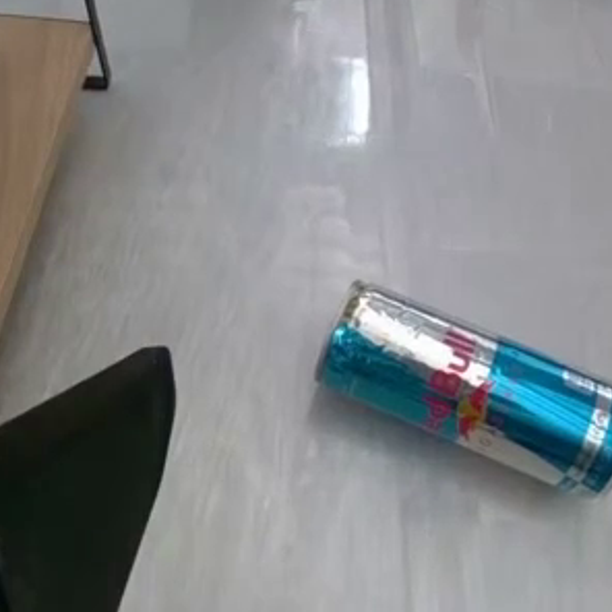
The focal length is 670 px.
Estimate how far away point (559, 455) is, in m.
0.284
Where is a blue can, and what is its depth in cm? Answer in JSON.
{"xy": [480, 393], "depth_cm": 28.8}
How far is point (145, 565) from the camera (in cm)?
28.0
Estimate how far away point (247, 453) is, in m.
0.311
